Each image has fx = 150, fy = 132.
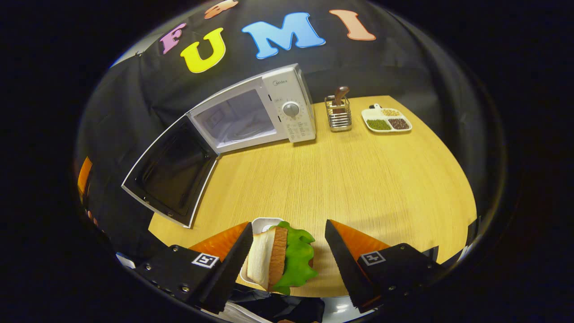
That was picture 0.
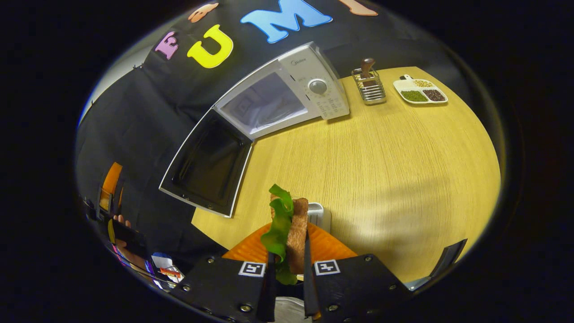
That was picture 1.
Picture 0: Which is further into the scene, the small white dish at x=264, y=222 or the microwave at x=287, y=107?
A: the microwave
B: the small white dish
A

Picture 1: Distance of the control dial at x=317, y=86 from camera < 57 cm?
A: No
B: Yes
B

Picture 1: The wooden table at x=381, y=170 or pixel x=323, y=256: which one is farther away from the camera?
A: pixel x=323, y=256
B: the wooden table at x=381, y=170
B

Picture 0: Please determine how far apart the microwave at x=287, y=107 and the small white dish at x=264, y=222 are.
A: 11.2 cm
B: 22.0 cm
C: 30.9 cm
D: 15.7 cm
C

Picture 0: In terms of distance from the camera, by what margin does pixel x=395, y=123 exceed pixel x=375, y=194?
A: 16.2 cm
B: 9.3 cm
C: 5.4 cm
B

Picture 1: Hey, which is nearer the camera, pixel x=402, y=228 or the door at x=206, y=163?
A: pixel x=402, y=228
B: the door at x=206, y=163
A

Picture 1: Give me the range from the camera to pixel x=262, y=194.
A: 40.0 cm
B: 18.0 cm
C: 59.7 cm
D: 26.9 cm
A

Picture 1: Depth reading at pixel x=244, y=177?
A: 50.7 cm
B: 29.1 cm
A

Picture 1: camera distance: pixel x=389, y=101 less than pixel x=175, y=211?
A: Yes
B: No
A

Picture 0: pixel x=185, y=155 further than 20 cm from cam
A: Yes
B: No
A

